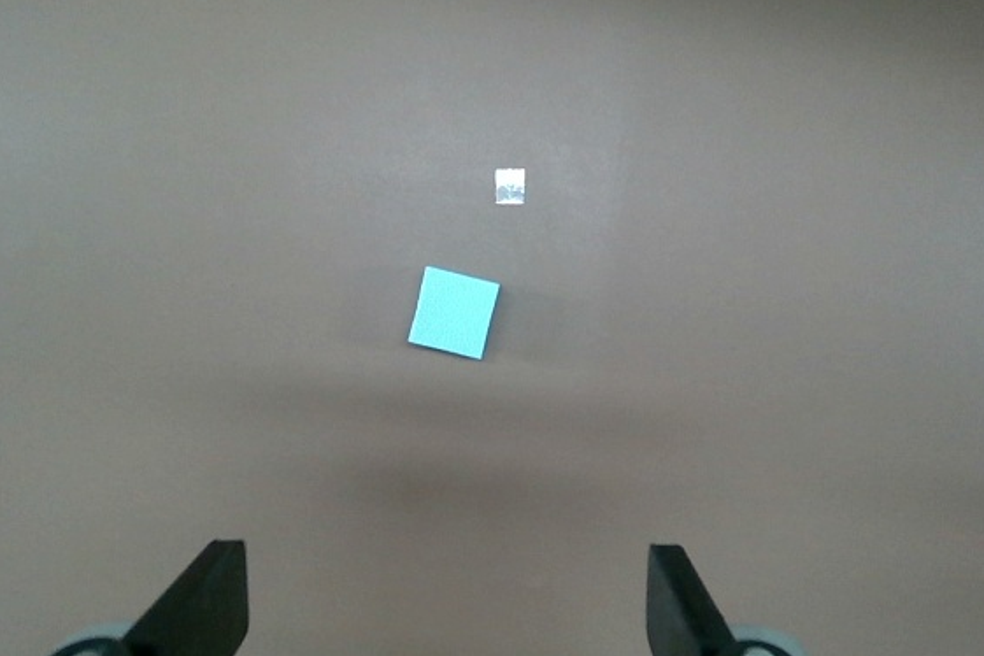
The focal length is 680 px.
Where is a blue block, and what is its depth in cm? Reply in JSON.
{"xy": [455, 302], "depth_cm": 53.0}
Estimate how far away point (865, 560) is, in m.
0.60
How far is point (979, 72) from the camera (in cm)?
57.2
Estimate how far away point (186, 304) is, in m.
0.58
